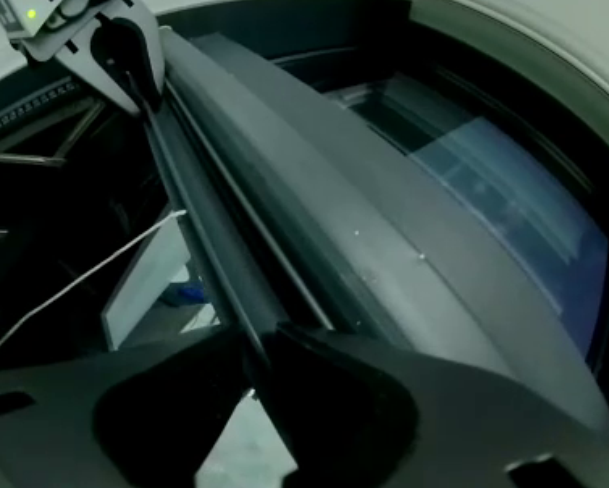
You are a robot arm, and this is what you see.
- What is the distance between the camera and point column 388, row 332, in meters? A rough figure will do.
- Maybe 0.11 m.
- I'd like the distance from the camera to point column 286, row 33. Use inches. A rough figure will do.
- It's roughly 15 in from the lens.
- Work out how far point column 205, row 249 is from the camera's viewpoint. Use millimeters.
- Point column 205, row 249 sits about 126 mm away.
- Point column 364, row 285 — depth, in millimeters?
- Estimated at 111 mm.
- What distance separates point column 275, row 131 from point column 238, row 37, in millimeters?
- Looks like 387 mm.
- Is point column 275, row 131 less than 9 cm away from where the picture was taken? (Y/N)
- N
